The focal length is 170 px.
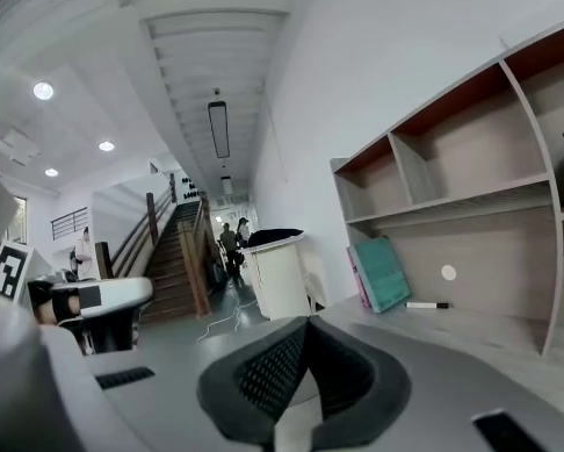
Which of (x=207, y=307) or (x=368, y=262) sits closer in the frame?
(x=368, y=262)

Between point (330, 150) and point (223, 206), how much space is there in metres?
4.009

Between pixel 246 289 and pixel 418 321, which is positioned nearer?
pixel 418 321

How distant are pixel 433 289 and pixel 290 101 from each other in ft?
4.762

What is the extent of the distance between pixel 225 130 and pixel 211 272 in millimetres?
2639

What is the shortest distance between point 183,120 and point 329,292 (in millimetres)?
2642

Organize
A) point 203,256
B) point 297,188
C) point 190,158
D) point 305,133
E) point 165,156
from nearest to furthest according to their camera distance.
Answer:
point 305,133, point 297,188, point 190,158, point 203,256, point 165,156

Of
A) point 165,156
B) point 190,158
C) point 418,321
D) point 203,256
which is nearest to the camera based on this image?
point 418,321

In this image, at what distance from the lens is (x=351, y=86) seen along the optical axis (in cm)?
59.0

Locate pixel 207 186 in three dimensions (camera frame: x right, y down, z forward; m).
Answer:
(-1.774, -0.924, 4.032)

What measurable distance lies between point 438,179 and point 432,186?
2.6 cm

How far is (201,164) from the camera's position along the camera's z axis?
325.6 cm

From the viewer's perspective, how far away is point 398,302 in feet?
1.675

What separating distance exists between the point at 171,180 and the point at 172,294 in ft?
13.776

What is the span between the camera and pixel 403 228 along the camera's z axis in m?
0.525

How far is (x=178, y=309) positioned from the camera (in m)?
2.293

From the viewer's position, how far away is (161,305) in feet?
7.779

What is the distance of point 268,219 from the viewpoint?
277.6 cm

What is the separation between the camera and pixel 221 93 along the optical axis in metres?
1.760

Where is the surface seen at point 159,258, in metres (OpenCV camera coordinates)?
(-2.486, 0.628, 3.239)

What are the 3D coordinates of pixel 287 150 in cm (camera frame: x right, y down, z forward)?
(3.3, -65.0, 145.2)

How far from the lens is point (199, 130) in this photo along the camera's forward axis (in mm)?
2324

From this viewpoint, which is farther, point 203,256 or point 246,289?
point 203,256
